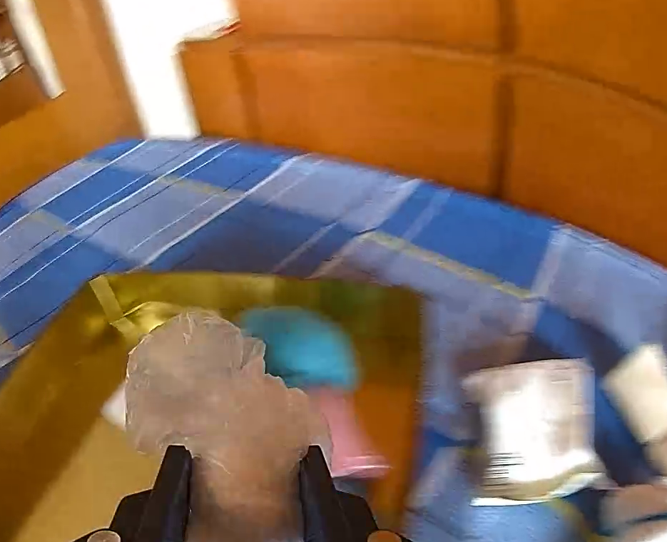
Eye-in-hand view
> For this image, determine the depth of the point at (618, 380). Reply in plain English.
The depth is 24.5 centimeters.
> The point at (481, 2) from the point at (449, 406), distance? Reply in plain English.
Roughly 36.8 centimeters.
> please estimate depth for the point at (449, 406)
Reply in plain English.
Looks like 26.2 centimeters.
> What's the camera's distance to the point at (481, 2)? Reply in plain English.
The depth is 35.6 centimeters.
